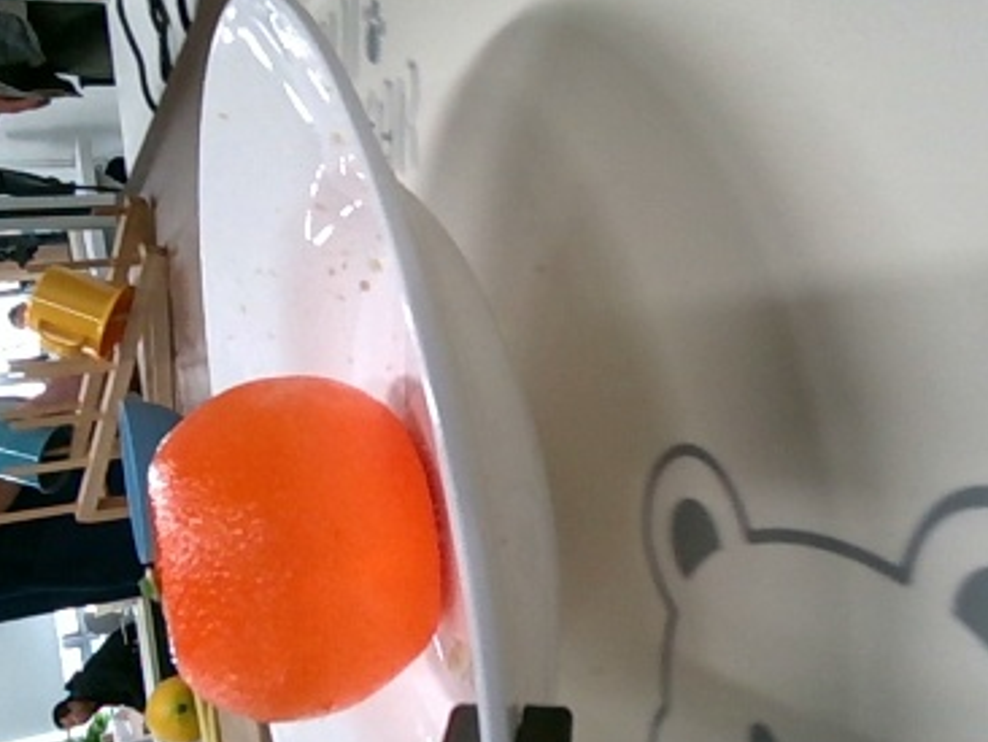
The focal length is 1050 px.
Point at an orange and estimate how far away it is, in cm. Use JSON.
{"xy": [292, 503], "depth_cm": 19.7}
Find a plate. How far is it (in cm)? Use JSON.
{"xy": [336, 279], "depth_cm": 25.9}
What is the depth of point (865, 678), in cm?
15.3
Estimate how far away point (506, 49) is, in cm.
23.8
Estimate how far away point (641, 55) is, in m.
0.187
